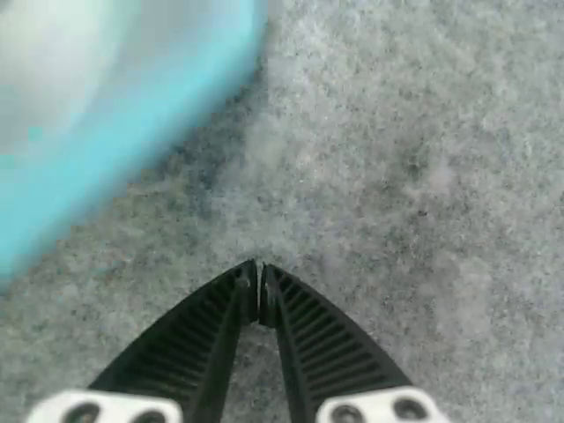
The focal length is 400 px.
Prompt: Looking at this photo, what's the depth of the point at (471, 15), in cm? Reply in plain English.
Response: I'd say 17.1 cm.

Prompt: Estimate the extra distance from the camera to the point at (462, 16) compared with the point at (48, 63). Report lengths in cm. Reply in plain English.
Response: 4.6 cm behind.

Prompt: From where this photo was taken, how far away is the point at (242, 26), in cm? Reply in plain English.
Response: The depth is 14.4 cm.

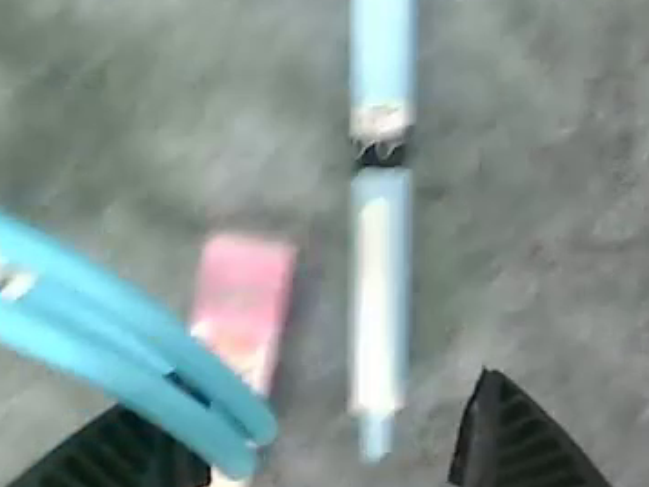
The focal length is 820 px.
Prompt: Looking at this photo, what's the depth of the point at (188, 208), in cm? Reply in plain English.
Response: I'd say 17.1 cm.

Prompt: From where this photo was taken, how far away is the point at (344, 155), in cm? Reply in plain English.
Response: The depth is 17.2 cm.

